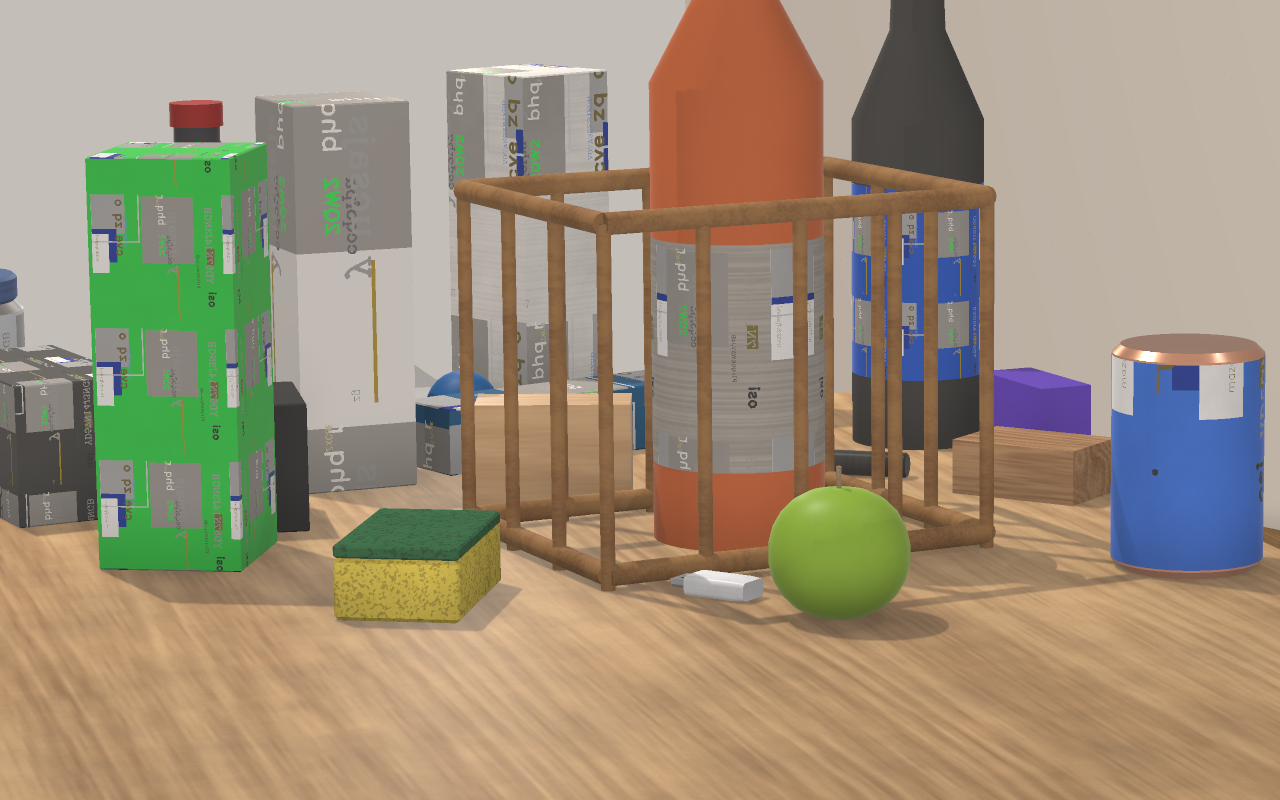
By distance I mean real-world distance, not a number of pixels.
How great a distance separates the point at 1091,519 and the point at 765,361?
8.22 inches

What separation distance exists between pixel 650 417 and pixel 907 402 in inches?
9.11

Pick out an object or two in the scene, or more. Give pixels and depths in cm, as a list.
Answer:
- can (1187, 455): 190.9 cm

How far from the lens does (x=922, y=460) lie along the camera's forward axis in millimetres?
2246

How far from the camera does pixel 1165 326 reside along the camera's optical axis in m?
6.987

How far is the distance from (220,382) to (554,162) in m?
0.413

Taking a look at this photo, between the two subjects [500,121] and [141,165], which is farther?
[500,121]

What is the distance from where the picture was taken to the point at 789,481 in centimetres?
200.2

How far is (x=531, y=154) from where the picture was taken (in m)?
2.299

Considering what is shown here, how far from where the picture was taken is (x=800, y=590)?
1824 millimetres

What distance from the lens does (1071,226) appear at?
714.6cm

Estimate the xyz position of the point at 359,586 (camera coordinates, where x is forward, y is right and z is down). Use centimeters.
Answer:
(185.0, -13.0, 8.7)

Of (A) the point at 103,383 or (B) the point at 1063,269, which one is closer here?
(A) the point at 103,383

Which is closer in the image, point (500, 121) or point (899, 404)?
point (899, 404)

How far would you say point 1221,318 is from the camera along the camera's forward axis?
22.565 feet

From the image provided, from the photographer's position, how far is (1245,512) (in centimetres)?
192.3

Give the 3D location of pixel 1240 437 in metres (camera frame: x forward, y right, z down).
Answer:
(1.915, 0.288, 0.018)

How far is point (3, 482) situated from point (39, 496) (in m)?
0.027
